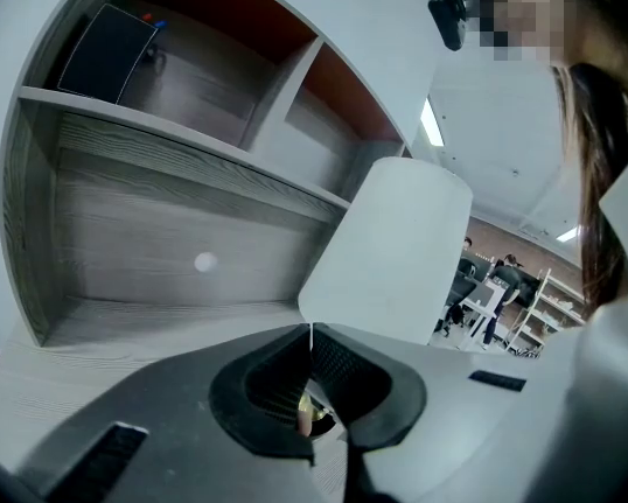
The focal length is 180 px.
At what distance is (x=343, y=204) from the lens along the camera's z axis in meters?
0.309

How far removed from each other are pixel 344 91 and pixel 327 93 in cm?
4.4

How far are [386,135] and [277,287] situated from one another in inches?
18.84

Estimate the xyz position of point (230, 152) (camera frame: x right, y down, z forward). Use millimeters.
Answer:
(-89, -105, 160)

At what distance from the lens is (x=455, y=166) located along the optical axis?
2723 millimetres

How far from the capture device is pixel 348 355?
0.077 m

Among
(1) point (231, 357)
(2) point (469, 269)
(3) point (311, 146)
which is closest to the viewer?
(1) point (231, 357)

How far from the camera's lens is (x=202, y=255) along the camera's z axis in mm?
312

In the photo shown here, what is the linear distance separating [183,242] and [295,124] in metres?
0.317

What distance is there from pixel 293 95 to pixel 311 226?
314 mm

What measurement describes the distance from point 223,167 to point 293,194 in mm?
151

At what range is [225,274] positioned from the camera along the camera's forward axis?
14.31 inches

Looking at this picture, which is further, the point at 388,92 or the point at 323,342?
the point at 388,92

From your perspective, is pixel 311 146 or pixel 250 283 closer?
pixel 311 146

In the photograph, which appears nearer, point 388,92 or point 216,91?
point 216,91

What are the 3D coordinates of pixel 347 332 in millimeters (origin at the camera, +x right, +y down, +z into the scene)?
(19, 47, 98)

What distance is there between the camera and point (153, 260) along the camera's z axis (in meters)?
0.252

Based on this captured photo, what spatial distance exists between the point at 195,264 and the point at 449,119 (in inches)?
121.61

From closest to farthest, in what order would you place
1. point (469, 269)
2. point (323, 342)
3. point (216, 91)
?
point (323, 342) < point (216, 91) < point (469, 269)

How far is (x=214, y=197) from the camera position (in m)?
0.280

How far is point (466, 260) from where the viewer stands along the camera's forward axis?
1392 millimetres

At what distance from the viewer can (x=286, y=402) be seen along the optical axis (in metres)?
0.078

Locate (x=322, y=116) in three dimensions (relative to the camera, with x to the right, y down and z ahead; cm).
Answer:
(2.0, -29.9, 32.7)
